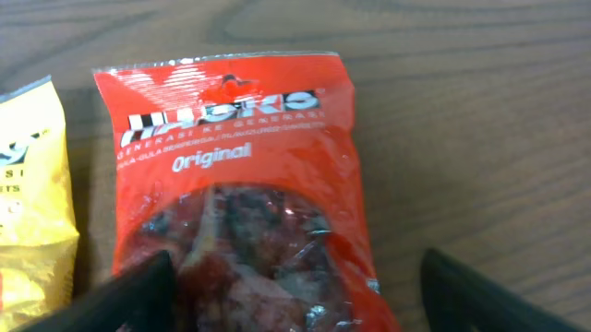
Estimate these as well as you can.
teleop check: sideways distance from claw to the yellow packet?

0.102 metres to the left

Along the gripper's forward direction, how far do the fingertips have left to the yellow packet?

0.025 metres

